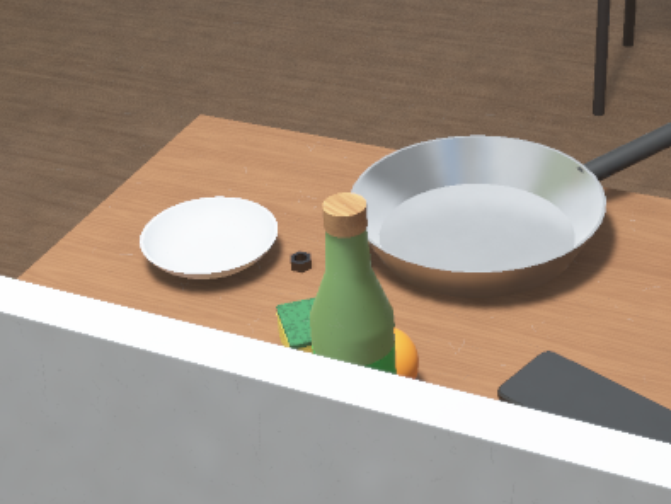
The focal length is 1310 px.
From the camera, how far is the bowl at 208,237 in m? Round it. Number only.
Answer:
1.3
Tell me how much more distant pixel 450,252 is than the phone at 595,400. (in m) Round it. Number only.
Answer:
0.2
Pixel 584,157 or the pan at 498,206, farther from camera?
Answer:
pixel 584,157
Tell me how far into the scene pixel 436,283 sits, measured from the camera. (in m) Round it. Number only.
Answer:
1.2
